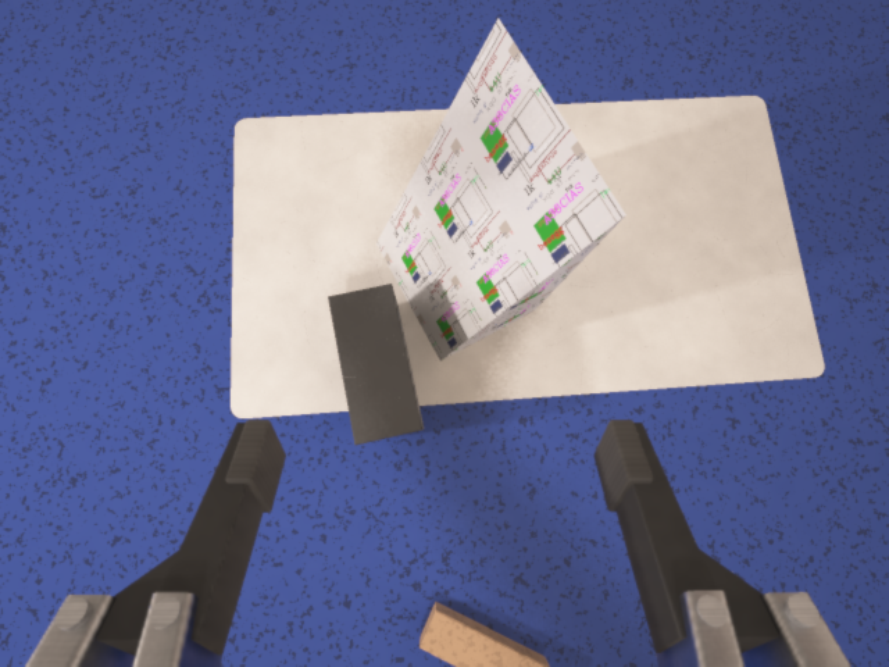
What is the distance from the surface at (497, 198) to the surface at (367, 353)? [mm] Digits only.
118
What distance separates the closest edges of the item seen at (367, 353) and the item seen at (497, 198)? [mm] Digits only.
8
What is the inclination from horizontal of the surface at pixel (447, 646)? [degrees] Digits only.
0
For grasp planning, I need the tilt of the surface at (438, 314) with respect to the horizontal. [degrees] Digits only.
64
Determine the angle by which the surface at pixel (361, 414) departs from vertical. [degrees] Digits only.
90
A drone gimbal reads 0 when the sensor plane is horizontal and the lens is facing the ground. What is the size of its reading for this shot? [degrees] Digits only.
11
